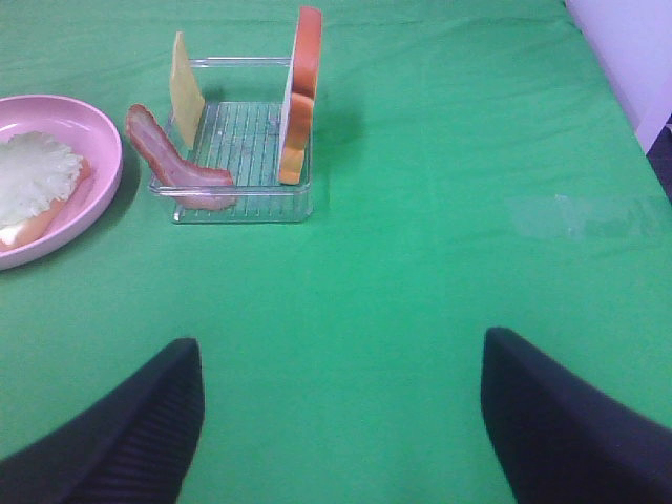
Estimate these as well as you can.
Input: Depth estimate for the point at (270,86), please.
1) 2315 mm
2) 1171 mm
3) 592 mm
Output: 3
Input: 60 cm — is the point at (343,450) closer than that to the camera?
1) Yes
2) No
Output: 1
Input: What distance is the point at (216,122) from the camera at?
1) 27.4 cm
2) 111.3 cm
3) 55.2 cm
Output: 3
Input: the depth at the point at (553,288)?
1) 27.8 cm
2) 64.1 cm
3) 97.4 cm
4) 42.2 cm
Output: 4
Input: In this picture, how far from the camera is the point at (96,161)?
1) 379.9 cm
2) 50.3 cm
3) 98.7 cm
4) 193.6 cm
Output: 2
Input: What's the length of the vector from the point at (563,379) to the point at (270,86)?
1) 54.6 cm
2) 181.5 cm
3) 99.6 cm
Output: 1
